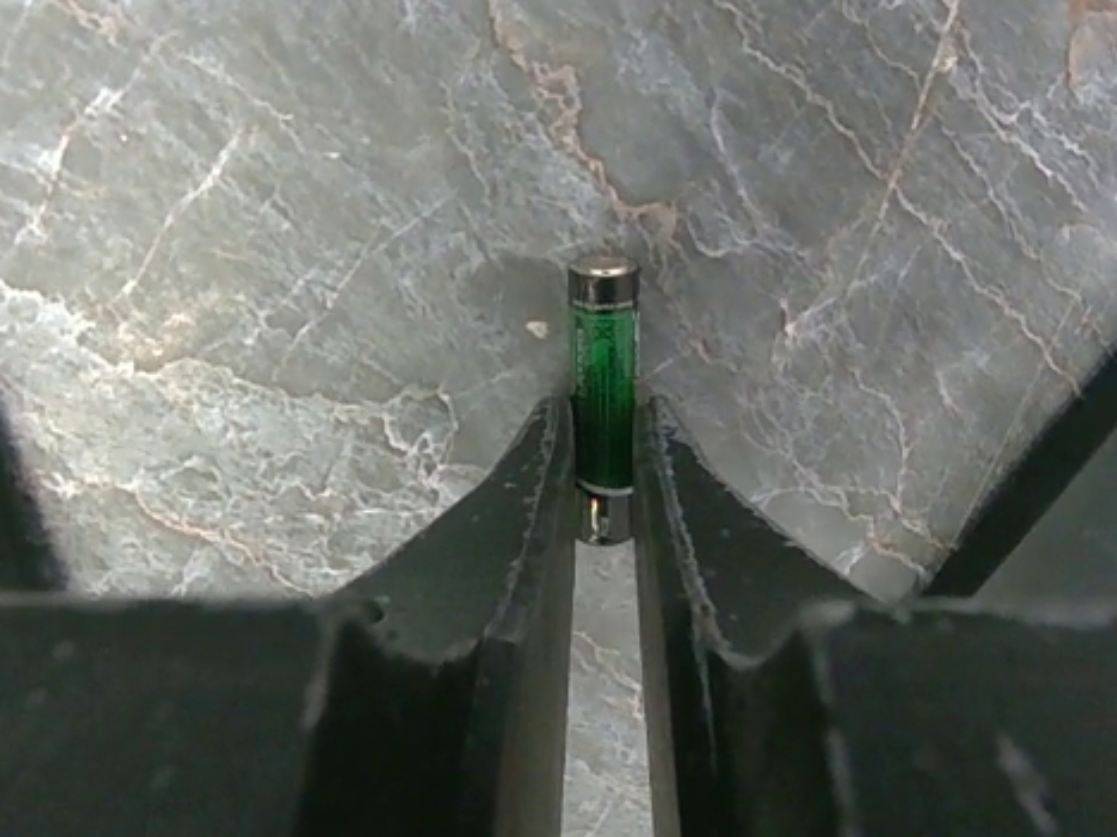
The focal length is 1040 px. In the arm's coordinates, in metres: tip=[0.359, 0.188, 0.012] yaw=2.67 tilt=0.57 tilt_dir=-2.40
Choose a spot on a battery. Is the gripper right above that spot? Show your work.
Battery: at (602, 273)
Going straight down, the gripper lands at: (604, 415)
Error right in the picture ≈ 0.000 m
Error up in the picture ≈ 0.022 m
Picture right, in the arm's axes = (cos(yaw), sin(yaw)) = (cos(2.67), sin(2.67)) = (-0.891, 0.454)
Picture up, in the arm's axes = (-sin(yaw), cos(yaw)) = (-0.454, -0.891)
Move = error right × picture right + error up × picture up = 0.000 × (-0.891, 0.454) + 0.022 × (-0.454, -0.891) = (-0.010, -0.020) m
Target = tip + move = (0.359, 0.188) + (-0.010, -0.020) = (0.349, 0.168) m
Distance to move = √((-0.010)² + (-0.020)²) = 0.022 m
Lined up (within 0.02 m)? 0.022 ≥ 0.02, so no
